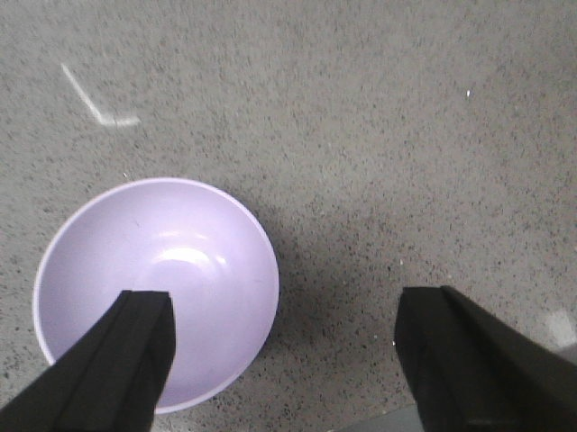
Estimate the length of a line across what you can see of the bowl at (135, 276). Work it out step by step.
Physical size ≈ 13.1 cm
Edge pixels: (54, 238), (265, 337)
Size in pixels = √((265 − 54)² + (337 − 238)²) = 233 px
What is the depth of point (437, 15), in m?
0.437
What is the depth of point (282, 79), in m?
0.384
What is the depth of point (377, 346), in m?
0.314
